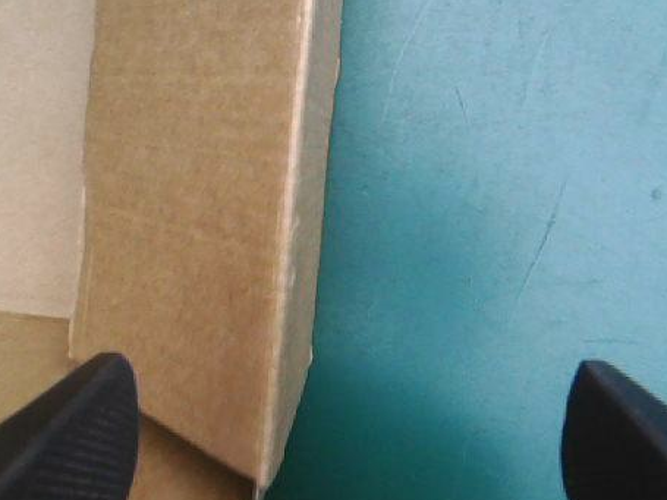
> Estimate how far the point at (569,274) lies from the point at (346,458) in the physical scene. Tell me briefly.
Just about 107 mm.
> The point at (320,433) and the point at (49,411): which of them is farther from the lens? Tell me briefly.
Looks like the point at (320,433).
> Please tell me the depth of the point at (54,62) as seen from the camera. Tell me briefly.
Estimated at 269 mm.
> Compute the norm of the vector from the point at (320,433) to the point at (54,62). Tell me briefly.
About 170 mm apart.
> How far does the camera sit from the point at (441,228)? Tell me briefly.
Close to 265 mm.
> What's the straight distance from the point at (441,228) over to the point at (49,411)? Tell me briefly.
About 186 mm apart.
